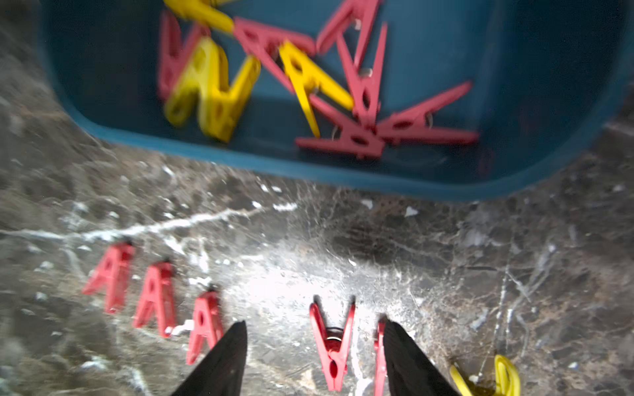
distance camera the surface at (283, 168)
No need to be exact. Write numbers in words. nine centimetres
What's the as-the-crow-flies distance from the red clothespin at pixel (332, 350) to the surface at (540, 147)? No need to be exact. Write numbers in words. fifteen centimetres
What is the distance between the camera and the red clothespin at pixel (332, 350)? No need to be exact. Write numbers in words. fifteen centimetres
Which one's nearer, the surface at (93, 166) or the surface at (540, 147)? the surface at (540, 147)
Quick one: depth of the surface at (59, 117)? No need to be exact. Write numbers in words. nineteen centimetres
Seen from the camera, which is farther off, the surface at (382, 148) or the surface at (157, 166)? the surface at (157, 166)
